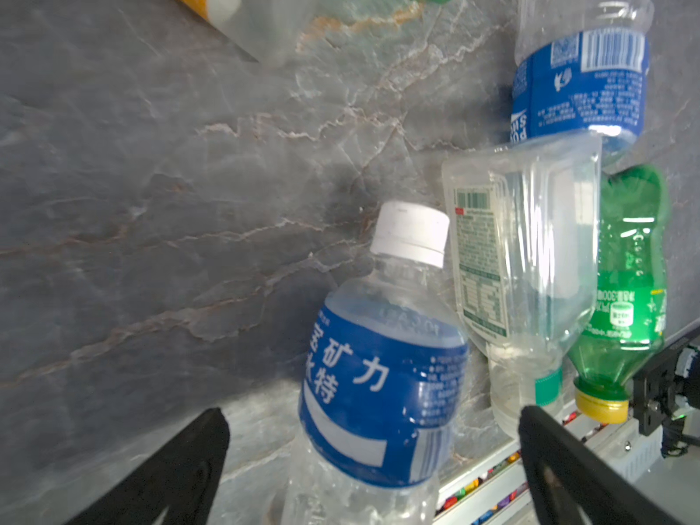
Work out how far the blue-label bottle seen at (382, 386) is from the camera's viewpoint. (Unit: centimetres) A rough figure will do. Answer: about 10 centimetres
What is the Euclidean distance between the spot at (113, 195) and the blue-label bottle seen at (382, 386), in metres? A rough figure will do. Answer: about 0.12 metres
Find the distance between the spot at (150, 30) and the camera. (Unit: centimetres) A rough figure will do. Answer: about 11 centimetres
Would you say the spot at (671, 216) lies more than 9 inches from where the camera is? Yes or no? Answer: yes
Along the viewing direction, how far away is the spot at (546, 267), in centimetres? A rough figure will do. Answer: about 13 centimetres
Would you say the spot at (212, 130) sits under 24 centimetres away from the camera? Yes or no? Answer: yes
